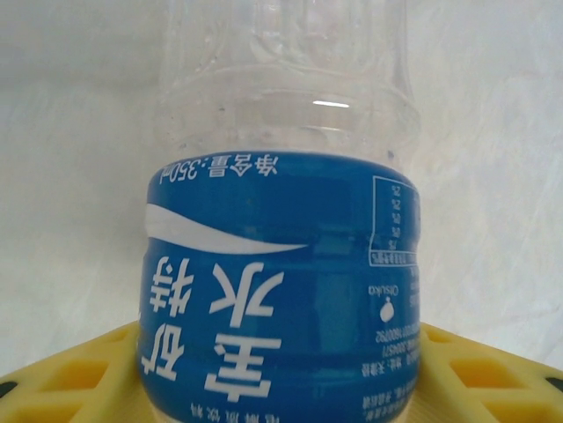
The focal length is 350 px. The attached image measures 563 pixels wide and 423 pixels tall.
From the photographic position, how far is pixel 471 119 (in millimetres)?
161

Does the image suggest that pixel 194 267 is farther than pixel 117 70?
No

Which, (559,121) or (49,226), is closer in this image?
(49,226)

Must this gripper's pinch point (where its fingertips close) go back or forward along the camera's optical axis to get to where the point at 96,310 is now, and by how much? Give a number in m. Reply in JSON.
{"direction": "forward", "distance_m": 0.043}

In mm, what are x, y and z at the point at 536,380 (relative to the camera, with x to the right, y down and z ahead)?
(47, 30, 62)

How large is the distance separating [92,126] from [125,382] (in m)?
0.10

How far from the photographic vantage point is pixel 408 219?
77 mm

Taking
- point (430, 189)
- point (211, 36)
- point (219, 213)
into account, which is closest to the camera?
point (219, 213)

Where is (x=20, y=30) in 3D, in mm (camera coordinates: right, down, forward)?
(-92, -66, 124)

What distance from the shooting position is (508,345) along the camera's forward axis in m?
0.17

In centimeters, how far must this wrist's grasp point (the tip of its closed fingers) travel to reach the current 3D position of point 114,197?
8.6

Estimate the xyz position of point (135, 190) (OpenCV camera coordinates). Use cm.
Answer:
(-5.5, -0.9, 13.5)

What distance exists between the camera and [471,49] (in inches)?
6.25

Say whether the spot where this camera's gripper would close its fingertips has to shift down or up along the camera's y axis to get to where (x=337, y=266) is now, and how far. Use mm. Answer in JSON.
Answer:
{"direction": "up", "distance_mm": 25}

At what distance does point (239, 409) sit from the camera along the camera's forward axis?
0.195ft

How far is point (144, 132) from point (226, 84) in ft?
0.13

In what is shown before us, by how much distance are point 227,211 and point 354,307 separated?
0.096 feet

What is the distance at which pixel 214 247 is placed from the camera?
0.06m

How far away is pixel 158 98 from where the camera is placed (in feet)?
0.44

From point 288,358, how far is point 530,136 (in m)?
0.18

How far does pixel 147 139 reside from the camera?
0.442ft

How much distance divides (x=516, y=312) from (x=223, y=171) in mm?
182

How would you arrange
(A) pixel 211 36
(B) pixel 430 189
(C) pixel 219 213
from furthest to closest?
(B) pixel 430 189 > (A) pixel 211 36 > (C) pixel 219 213

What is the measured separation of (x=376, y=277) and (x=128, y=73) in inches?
4.70

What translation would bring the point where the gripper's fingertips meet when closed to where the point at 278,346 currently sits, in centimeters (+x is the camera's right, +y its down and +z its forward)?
(0.0, -1.2, -3.2)

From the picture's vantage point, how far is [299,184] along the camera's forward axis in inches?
2.52

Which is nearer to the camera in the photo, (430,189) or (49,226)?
(49,226)
